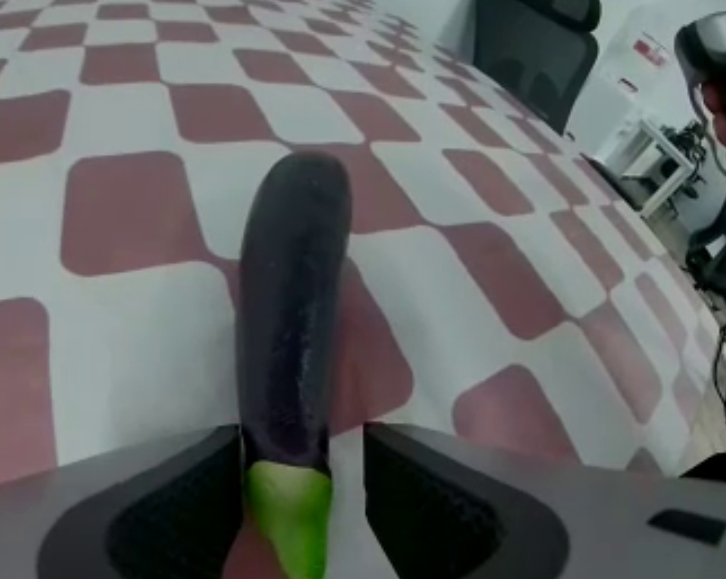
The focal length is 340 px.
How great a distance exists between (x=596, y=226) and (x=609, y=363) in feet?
0.587

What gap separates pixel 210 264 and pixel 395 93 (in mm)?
292

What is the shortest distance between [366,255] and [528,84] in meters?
1.170

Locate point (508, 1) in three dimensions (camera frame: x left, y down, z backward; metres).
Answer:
(-0.487, -0.866, -0.822)

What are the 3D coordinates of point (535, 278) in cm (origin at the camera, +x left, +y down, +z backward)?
(-11.7, -0.6, -22.5)

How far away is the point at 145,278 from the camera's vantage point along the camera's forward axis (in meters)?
0.121

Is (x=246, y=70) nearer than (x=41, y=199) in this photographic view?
No

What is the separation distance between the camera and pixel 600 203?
0.371 m

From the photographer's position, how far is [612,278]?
27.4cm

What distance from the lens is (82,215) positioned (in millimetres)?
121

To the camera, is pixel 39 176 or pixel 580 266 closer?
pixel 39 176

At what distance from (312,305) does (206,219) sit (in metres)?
0.084

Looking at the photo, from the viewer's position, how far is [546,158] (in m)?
0.382

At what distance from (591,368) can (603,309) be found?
0.218 feet

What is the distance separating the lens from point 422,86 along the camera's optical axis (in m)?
0.370

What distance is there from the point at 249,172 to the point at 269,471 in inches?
6.07

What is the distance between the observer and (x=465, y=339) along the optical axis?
17.0cm

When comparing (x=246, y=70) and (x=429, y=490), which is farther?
(x=246, y=70)

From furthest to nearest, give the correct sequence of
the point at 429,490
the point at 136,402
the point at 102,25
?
the point at 102,25, the point at 136,402, the point at 429,490

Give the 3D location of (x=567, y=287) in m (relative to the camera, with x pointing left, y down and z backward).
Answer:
(-0.148, 0.000, -0.235)

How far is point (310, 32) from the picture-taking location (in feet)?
1.211

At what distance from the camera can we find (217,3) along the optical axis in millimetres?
353

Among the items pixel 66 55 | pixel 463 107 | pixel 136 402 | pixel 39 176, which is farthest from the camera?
pixel 463 107
